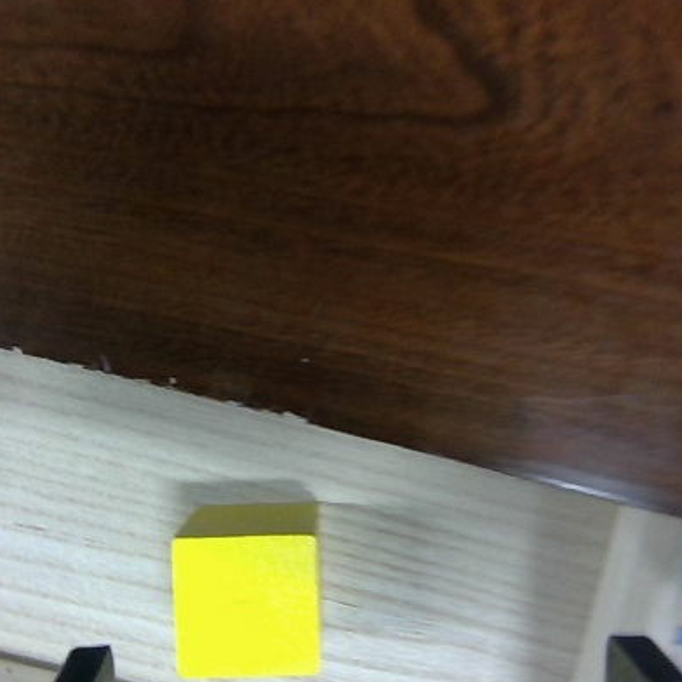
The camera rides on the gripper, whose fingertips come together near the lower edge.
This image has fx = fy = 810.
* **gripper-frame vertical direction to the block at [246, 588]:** Down.
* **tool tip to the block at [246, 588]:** 11.6 centimetres.
